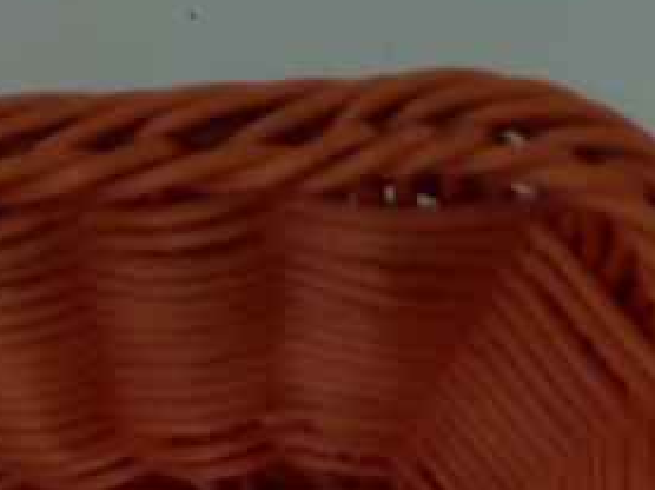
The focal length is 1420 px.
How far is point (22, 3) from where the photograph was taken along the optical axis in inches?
10.62

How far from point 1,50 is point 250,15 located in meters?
0.05

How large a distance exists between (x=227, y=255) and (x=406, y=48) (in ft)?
0.27

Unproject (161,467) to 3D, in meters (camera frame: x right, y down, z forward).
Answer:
(-0.027, 0.036, 0.235)

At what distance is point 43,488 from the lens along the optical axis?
23.9cm

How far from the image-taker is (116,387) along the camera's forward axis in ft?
0.73

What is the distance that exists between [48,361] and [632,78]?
12.0 cm

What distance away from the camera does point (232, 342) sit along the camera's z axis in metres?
0.21

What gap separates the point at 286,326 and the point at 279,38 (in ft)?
0.24

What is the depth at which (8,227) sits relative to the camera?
0.19 m

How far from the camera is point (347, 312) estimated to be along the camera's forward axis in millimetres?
209

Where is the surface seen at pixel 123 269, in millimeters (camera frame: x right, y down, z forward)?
(-28, 3, 200)

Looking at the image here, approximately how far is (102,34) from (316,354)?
8.5 centimetres

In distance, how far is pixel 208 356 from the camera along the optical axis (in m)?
0.22

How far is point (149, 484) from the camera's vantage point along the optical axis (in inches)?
9.44

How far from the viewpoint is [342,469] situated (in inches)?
9.32

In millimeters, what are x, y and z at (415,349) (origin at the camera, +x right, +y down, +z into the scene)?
(13, 16, 216)
